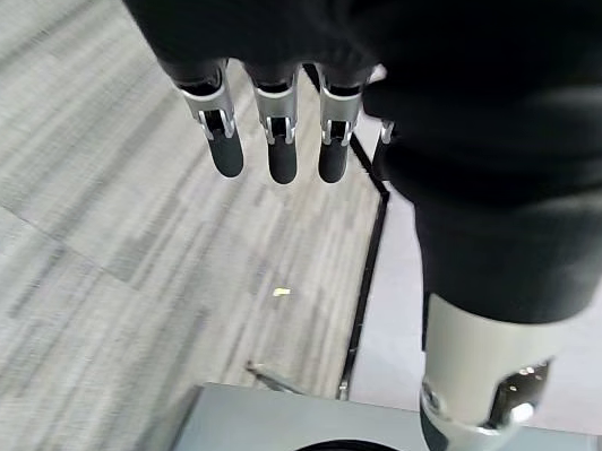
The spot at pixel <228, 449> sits 56.2 cm from the camera.
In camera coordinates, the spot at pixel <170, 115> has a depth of 81.9 cm.
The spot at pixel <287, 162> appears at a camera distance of 18.5 cm.
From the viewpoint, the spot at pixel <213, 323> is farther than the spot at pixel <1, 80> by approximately 19.2 cm.
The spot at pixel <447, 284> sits 9.1 cm from the camera.
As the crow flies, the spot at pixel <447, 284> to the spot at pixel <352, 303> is 119.8 cm.
